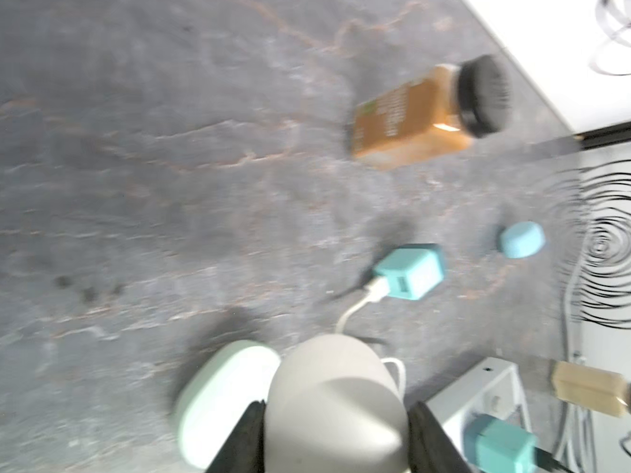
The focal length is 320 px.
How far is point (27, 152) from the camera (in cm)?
13.6
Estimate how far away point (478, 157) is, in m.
0.39
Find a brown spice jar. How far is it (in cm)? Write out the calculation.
Position in the image: (421, 121)
Edges: (353, 133), (508, 91)
Span in pixels = √((508 - 353)² + (133 - 91)²) = 161 px
Real span ≈ 10.4 cm
Distance = focal length · real span / span in pixels = 320 · 10.4 / 161 = 20.7 cm
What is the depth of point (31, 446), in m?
0.13
